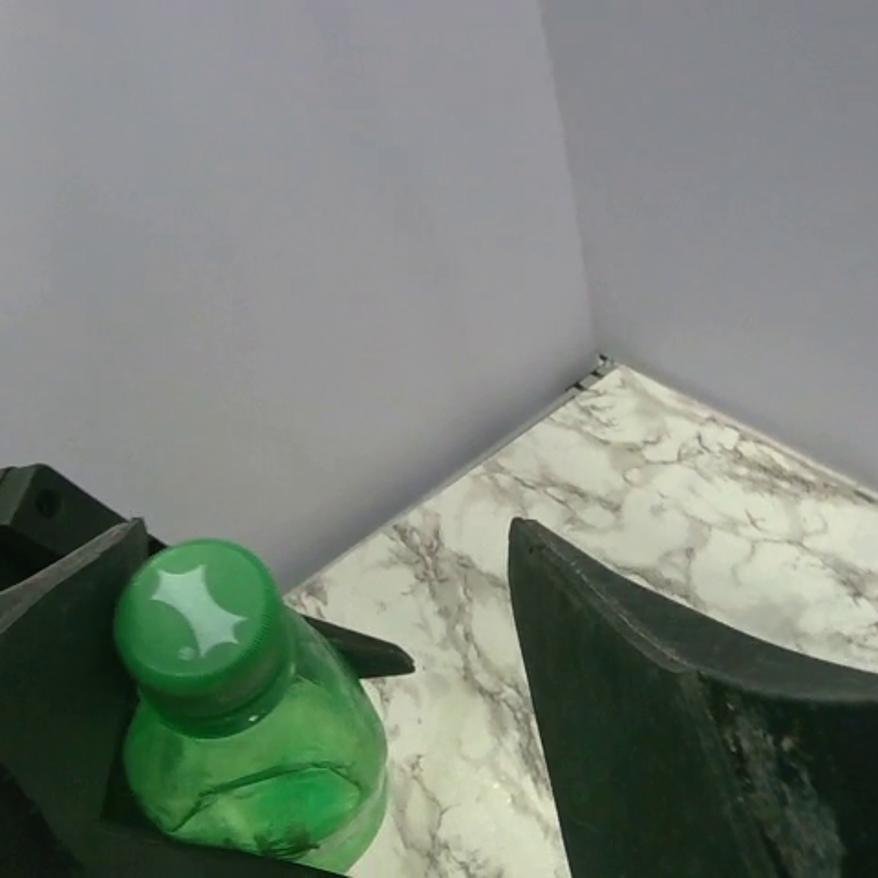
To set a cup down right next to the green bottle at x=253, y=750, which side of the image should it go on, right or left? Left.
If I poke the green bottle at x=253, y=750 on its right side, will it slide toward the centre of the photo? No.
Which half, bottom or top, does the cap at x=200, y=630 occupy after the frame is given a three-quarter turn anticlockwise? Top.
